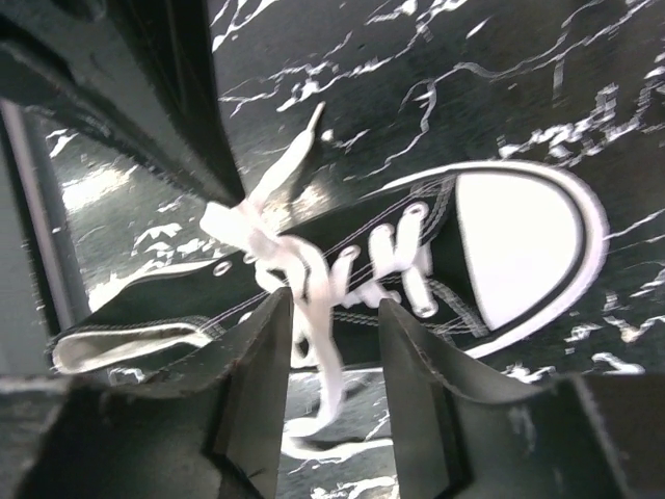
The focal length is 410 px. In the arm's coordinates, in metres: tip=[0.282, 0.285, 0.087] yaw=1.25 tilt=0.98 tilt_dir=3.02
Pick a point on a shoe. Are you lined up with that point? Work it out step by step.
Shoe: pixel (485, 246)
Spot straight below the gripper: (346, 304)
Gap right in the picture ≈ 0.056 m
Gap up in the picture ≈ 0.023 m
Picture right, in the arm's axes = (cos(yaw), sin(yaw)) = (cos(1.25), sin(1.25)) = (0.315, 0.949)
Picture up, in the arm's axes = (-sin(yaw), cos(yaw)) = (-0.949, 0.315)
Move = gap right · picture right + gap up · picture up = 0.056 · (0.315, 0.949) + 0.023 · (-0.949, 0.315) = (-0.004, 0.060) m
Target = tip + move = (0.282, 0.285) + (-0.004, 0.060) = (0.278, 0.345) m
Length of the move = √((-0.004)² + 0.060²) = 0.060 m
Lined up (within 0.02 m)? 0.060 ≥ 0.02, so no
